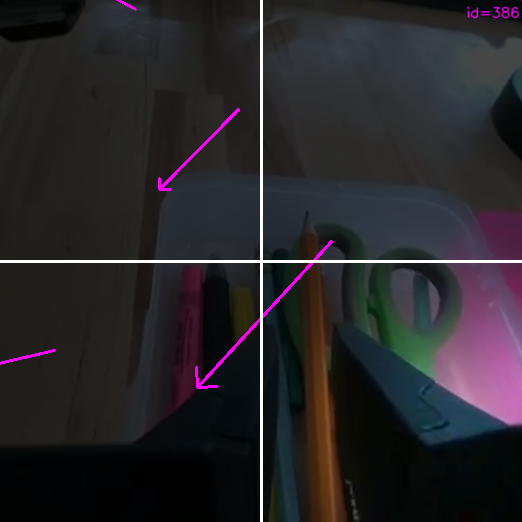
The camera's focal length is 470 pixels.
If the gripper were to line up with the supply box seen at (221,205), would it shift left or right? left
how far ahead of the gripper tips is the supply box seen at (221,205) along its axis around 0.11 metres
